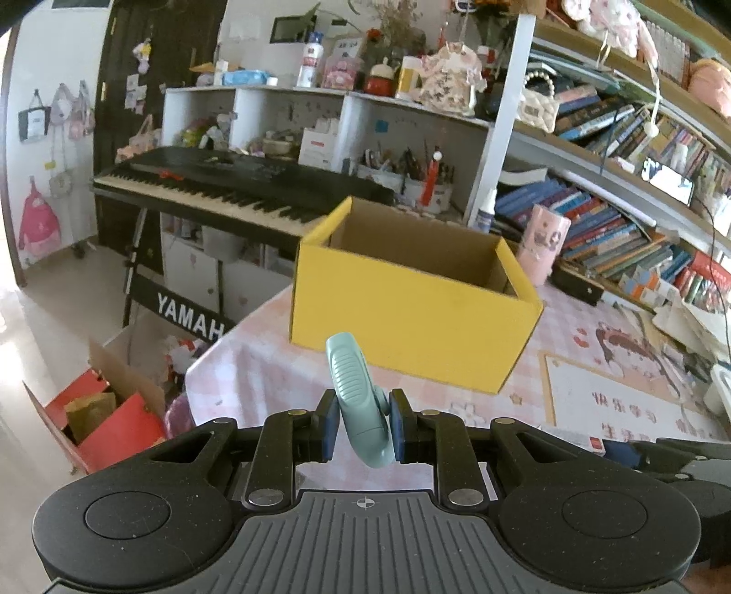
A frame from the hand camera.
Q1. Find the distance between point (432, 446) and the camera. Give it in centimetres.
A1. Roughly 9.1 centimetres.

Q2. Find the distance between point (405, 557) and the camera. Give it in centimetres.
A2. Roughly 4.5 centimetres.

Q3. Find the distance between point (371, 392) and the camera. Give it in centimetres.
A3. Roughly 13.5 centimetres.

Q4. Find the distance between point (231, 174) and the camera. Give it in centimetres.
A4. Roughly 78.8 centimetres.

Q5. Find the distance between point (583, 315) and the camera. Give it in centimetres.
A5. Roughly 60.5 centimetres.

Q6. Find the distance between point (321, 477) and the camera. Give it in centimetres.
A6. Roughly 40.5 centimetres.

